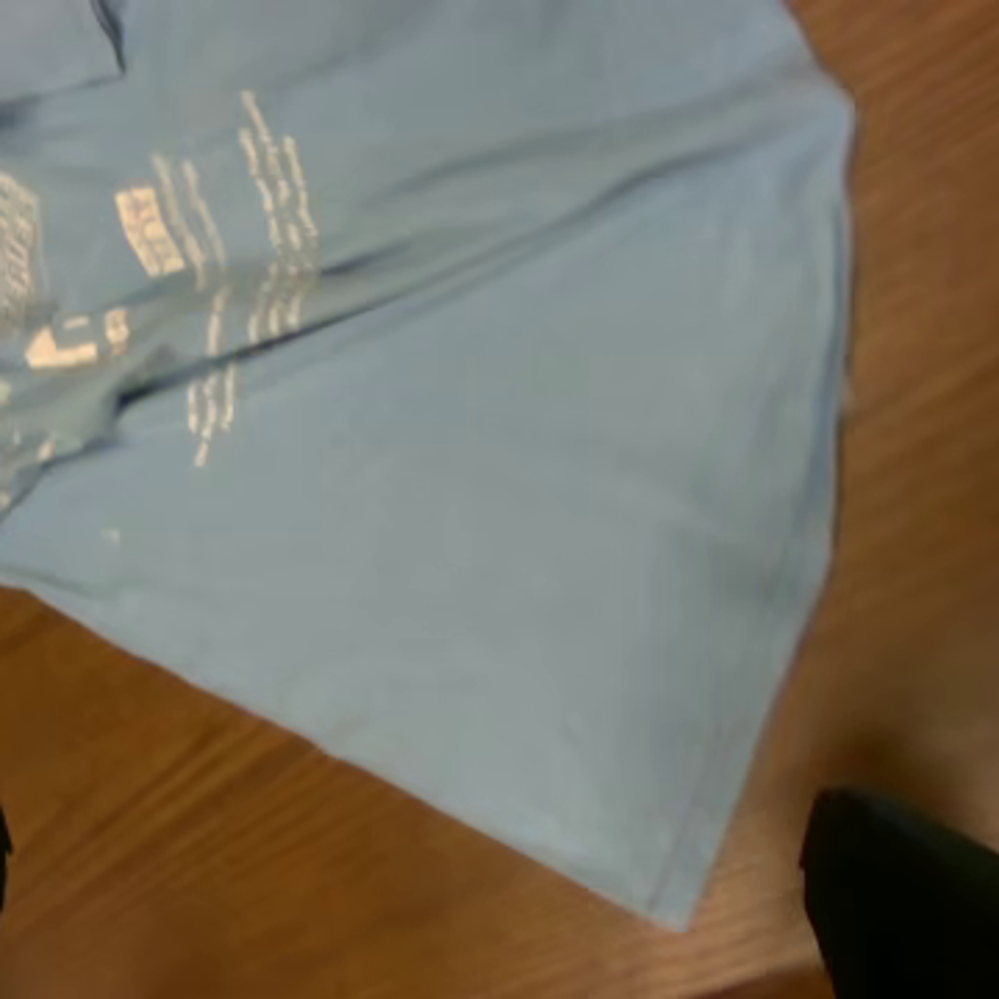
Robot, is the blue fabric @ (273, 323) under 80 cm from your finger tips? yes
